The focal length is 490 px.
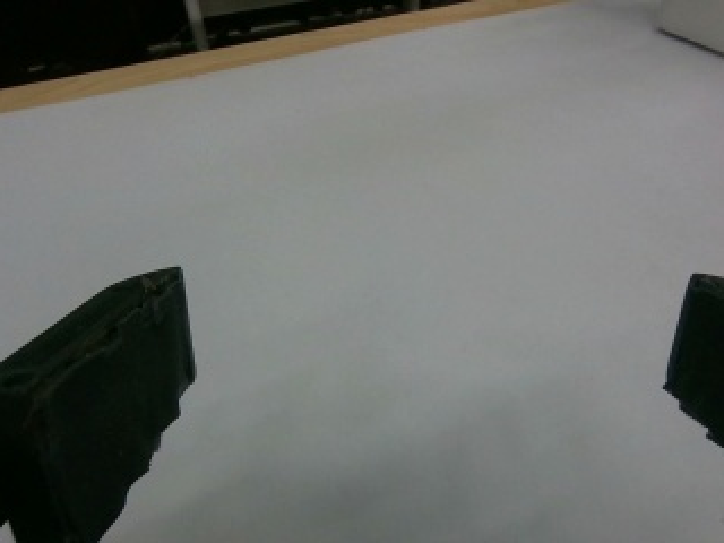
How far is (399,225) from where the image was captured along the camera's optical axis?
0.242 meters

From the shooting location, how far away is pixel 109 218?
0.252m

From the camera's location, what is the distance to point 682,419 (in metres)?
0.164

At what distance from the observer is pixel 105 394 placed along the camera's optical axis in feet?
0.217

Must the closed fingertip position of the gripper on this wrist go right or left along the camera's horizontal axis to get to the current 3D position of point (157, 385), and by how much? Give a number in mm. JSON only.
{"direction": "left", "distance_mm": 46}

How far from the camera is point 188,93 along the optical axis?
348 mm

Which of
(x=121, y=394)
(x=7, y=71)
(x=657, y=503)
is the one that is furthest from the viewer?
(x=7, y=71)

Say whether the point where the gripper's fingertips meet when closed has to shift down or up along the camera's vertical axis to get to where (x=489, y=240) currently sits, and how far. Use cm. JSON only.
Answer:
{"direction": "up", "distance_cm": 2.2}

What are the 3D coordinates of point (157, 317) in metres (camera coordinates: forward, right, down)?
(0.077, -0.031, 0.007)

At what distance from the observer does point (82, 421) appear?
62mm

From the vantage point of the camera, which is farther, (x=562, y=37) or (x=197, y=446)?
(x=562, y=37)

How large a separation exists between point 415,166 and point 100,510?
0.783 ft

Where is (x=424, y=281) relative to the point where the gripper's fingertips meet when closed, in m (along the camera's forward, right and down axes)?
(0.101, 0.012, -0.003)

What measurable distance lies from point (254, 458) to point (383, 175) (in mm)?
165

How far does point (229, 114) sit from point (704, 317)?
30.7cm

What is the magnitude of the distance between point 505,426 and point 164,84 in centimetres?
33.1

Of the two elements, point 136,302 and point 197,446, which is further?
point 197,446

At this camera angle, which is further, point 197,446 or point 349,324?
point 349,324

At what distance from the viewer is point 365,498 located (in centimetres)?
15.1

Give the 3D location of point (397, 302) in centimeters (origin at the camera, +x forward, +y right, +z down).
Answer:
(20.6, 1.5, 1.3)

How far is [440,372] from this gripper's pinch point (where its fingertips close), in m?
0.077

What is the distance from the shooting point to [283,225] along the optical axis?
0.244m

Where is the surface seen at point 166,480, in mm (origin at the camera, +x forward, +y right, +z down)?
(158, -62, 66)

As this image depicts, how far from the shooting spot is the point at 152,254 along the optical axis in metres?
0.232

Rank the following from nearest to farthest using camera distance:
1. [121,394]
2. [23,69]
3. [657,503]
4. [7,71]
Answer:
[121,394] < [657,503] < [7,71] < [23,69]

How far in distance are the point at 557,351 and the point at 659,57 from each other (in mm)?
315

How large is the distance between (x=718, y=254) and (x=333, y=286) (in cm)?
17.9
